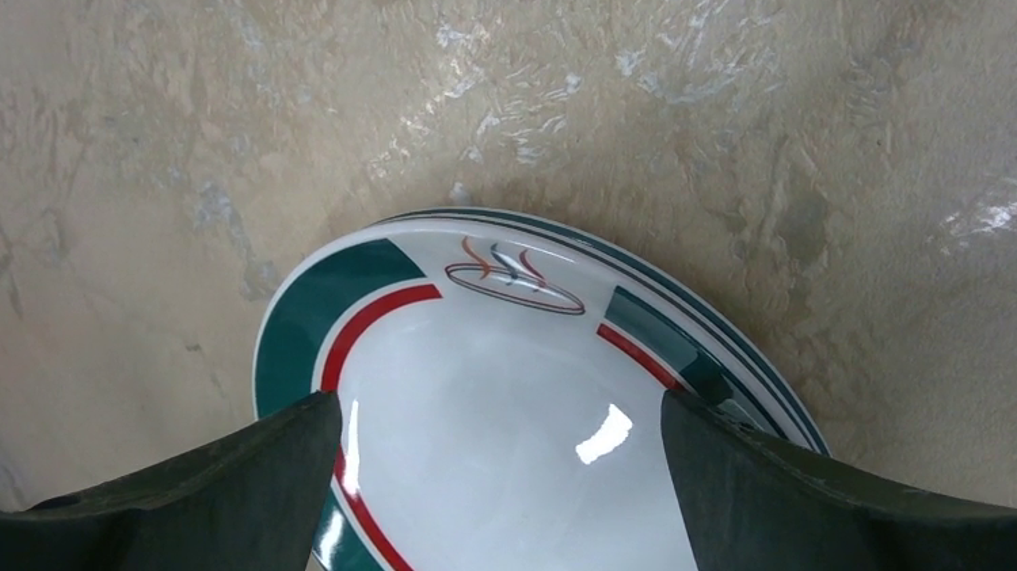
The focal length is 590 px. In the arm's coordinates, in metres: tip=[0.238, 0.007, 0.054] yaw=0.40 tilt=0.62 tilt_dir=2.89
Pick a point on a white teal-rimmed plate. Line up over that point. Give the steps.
White teal-rimmed plate: pixel (498, 337)
Where the gripper would land: (545, 350)
Error right in the image ≈ -0.016 m
Error up in the image ≈ 0.001 m
Image right, in the arm's axes = (cos(yaw), sin(yaw)) = (cos(0.40), sin(0.40)) = (0.921, 0.389)
Image up, in the arm's axes = (-sin(yaw), cos(yaw)) = (-0.389, 0.921)
Move = error right × image right + error up × image up = -0.016 × (0.921, 0.389) + 0.001 × (-0.389, 0.921) = (-0.015, -0.005) m
New position = tip + move = (0.238, 0.007) + (-0.015, -0.005) = (0.223, 0.002) m
Length of the move = √((-0.015)² + (-0.005)²) = 0.016 m
Already lined up (within 0.02 m)? 0.016 < 0.02, so yes
